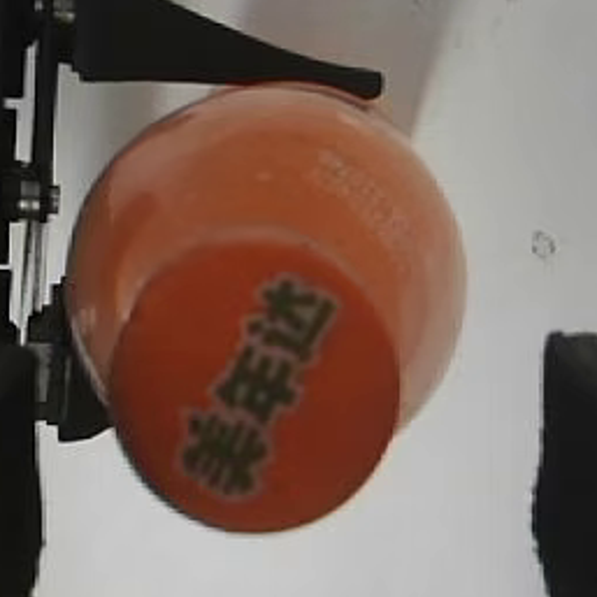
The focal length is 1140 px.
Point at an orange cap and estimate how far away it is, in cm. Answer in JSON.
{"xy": [256, 356], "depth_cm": 10.7}
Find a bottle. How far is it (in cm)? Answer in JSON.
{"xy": [265, 259], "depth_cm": 10.7}
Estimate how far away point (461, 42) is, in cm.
34.7
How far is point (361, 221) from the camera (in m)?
0.14
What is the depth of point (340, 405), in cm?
10.7
